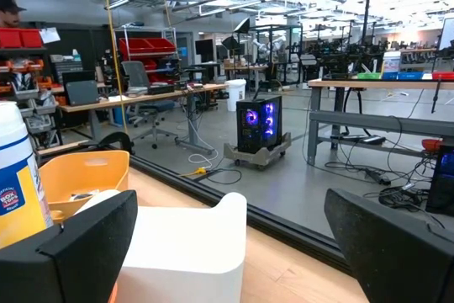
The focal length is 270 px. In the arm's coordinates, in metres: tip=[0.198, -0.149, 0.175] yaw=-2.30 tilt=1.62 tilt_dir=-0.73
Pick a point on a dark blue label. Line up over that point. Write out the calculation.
Dark blue label: pixel (7, 194)
Spot straight below the gripper: below the picture
Offset right in the picture ≈ -0.134 m
Offset up in the picture ≈ 0.052 m
Picture right, in the arm's axes = (cos(yaw), sin(yaw)) = (cos(-2.30), sin(-2.30)) = (-0.666, -0.746)
Picture up, in the arm's axes = (-sin(yaw), cos(yaw)) = (0.746, -0.666)
Move = offset right * picture right + offset up * picture up = -0.134 * (-0.666, -0.746) + 0.052 * (0.746, -0.666) = (0.128, 0.065) m
New position = tip + move = (0.198, -0.149) + (0.128, 0.065) = (0.326, -0.084) m
Distance to move = sqrt(0.128^2 + 0.065^2) = 0.144 m
Lined up already (within 0.02 m)? 0.144 >= 0.02, so no
